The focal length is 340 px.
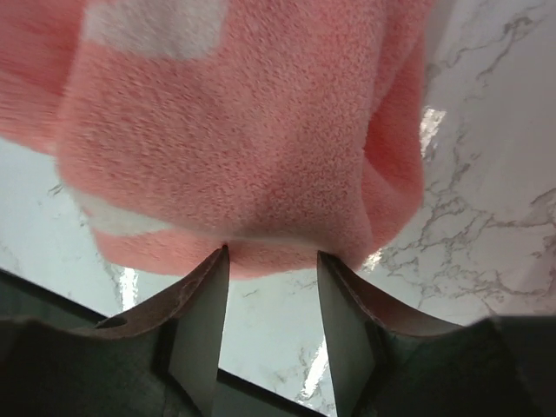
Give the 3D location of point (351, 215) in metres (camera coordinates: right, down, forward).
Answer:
(0.027, 0.002, 0.121)

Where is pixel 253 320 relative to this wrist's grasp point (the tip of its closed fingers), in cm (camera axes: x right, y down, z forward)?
(-1.3, 5.2, 7.4)

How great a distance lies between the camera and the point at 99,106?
4.18 inches

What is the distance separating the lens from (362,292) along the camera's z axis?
9.4cm

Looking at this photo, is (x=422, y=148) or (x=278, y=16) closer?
(x=278, y=16)

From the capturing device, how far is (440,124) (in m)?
0.15

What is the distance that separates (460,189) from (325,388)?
0.16 metres

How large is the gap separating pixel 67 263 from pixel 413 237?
0.24 m

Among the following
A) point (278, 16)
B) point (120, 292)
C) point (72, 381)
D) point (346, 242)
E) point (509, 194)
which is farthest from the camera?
point (120, 292)

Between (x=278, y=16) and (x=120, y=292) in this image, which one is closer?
(x=278, y=16)

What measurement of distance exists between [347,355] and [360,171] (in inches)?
2.36

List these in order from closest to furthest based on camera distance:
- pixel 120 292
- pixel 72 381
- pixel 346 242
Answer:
1. pixel 72 381
2. pixel 346 242
3. pixel 120 292

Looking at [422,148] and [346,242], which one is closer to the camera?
[346,242]

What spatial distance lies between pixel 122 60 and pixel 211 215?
0.06 meters

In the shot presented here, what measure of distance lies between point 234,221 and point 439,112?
3.94 inches

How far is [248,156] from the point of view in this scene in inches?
4.48

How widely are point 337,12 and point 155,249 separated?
0.377 ft

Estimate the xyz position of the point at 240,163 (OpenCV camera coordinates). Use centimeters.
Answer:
(-1.2, -1.5, 11.4)

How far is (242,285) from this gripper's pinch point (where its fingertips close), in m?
0.07

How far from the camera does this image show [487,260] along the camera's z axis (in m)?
0.16

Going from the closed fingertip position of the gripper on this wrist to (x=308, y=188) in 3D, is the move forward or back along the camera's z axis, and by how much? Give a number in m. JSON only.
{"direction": "back", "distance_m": 0.033}

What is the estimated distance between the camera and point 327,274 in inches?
4.86

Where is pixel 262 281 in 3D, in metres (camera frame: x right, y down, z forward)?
(-0.008, 0.044, 0.208)

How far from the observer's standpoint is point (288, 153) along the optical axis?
0.11m

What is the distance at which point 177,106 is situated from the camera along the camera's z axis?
0.355ft

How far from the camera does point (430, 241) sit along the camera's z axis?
0.553ft

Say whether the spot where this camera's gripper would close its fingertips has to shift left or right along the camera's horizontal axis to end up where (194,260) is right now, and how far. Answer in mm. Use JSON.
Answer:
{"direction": "left", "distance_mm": 34}
